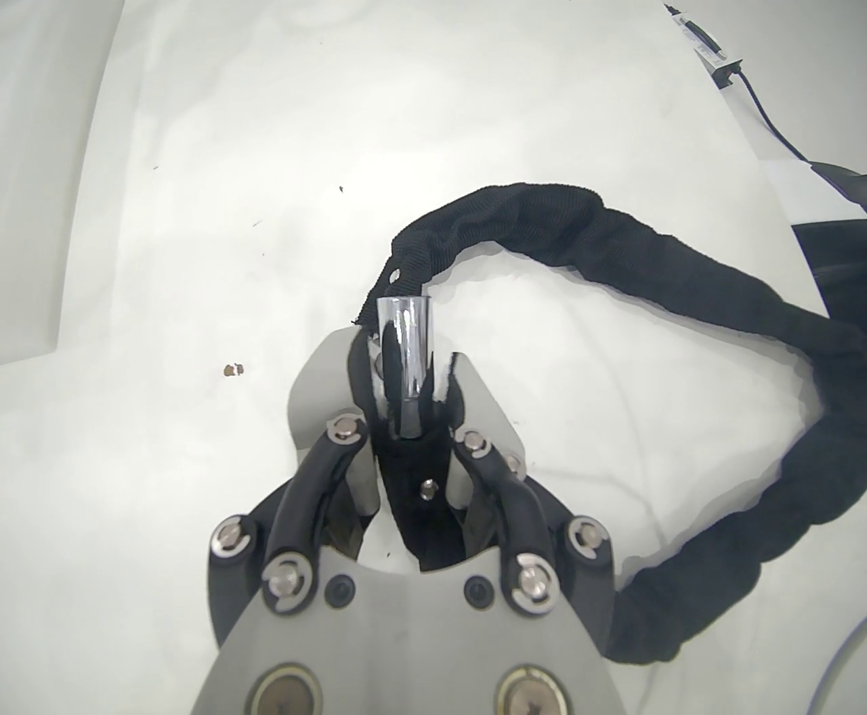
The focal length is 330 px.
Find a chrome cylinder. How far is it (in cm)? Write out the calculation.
Position in the image: (404, 319)
Opposite edges: (403, 297), (412, 438)
Span in the image = √((412 − 403)² + (438 − 297)²) = 141 px
True span ≈ 4.9 cm
Depth = focal length × true span / span in the image = 330 × 4.9 / 141 = 11.5 cm
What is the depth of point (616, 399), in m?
0.138
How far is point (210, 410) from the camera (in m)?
0.144
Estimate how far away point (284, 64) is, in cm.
18.7
